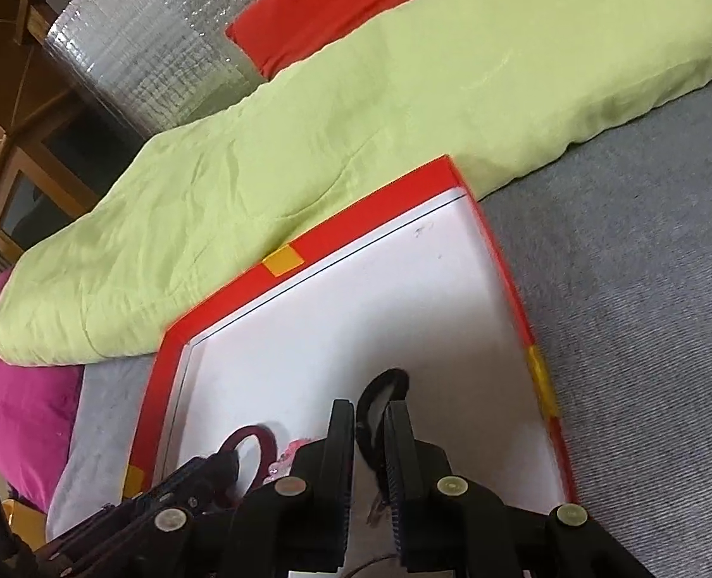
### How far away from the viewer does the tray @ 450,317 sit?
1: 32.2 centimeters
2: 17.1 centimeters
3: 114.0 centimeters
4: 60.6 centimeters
2

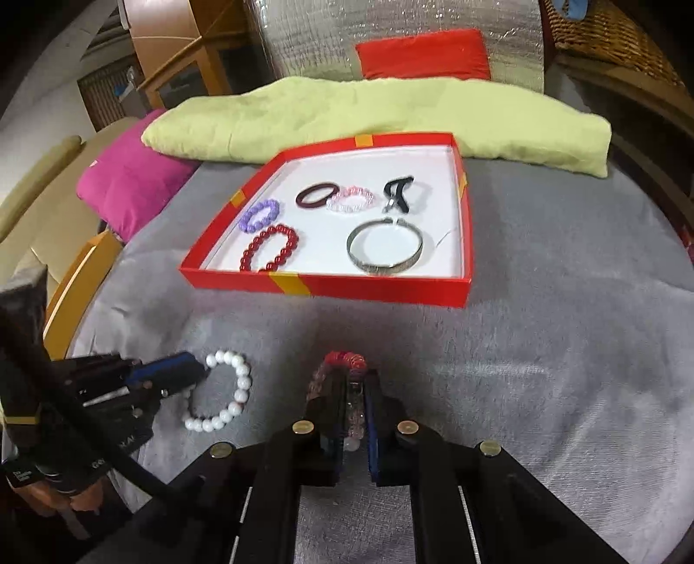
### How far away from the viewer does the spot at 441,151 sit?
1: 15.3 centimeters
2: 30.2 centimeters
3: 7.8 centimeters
2

